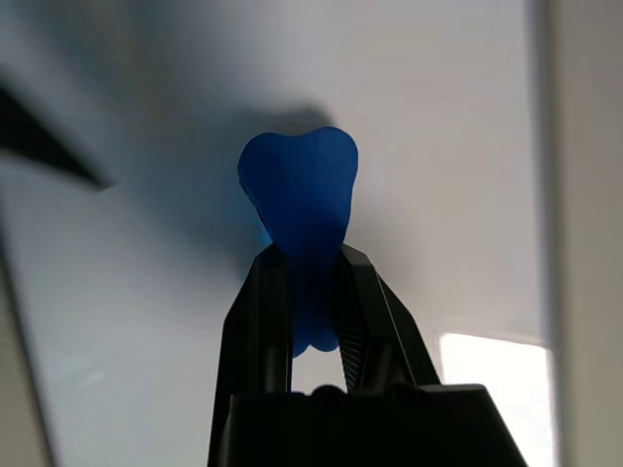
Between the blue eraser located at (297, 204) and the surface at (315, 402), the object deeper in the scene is the blue eraser located at (297, 204).
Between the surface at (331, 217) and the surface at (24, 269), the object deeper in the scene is the surface at (24, 269).
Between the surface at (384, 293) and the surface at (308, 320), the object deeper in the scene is the surface at (308, 320).
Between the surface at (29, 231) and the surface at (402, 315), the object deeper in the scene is the surface at (29, 231).
